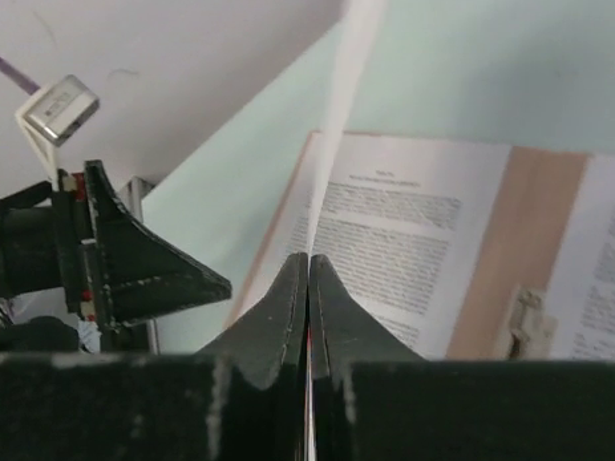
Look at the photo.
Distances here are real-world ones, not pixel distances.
Prompt: Could you work out the distance between the point at <488, 339> and the point at <480, 27>?
Response: 11.2 inches

Prompt: How far from the camera would you say the point at <480, 27> is?
Response: 18.2 inches

Prompt: Has the point at <381, 102> got more than 13 inches of space between it and the camera? Write 1 for yes and 0 for no.
Response: 1

Prompt: Check whether the distance from the camera to the point at <423, 323> is below 23 inches. Write 1 for yes and 0 for no.
Response: 1

Prompt: Estimate how far the point at <359, 97> lies from the point at <254, 234> in the physical scene.
Response: 6.9 inches

Prompt: the depth at the point at <254, 234>?
Response: 21.1 inches

Prompt: Find the difference in distance from the camera, the point at <573, 19> versus the point at <488, 339>.
Response: 2.3 inches

